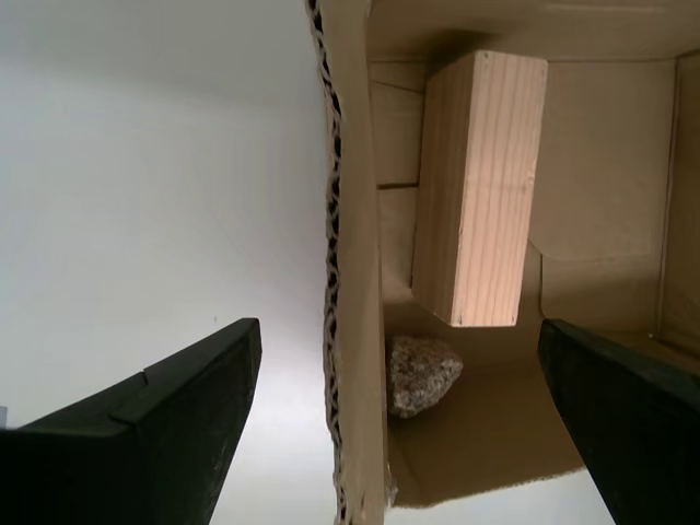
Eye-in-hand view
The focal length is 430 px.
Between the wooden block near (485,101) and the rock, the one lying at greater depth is the rock.
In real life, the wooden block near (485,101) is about 0.12 m long.
